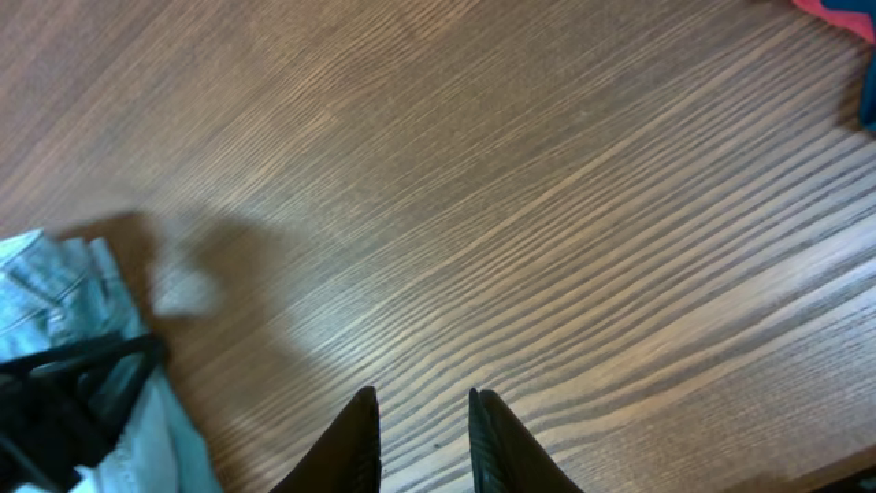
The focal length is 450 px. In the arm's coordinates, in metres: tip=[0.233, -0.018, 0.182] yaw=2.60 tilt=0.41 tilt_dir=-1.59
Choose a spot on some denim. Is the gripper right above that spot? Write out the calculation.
Denim: at (65, 296)
Where the gripper would land: (500, 278)
Offset right in the image: about -0.330 m
Offset up in the image: about -0.026 m
Image right, in the arm's axes = (cos(yaw), sin(yaw)) = (cos(2.60), sin(2.60)) = (-0.857, 0.516)
Image up, in the arm's axes = (-sin(yaw), cos(yaw)) = (-0.516, -0.857)
Move = offset right * image right + offset up * image up = -0.330 * (-0.857, 0.516) + (-0.026) * (-0.516, -0.857) = (0.296, -0.148) m
Target = tip + move = (0.233, -0.018) + (0.296, -0.148) = (0.529, -0.166) m
Distance to move = sqrt(0.296^2 + (-0.148)^2) = 0.331 m
Lined up (within 0.02 m)? 0.331 >= 0.02, so no
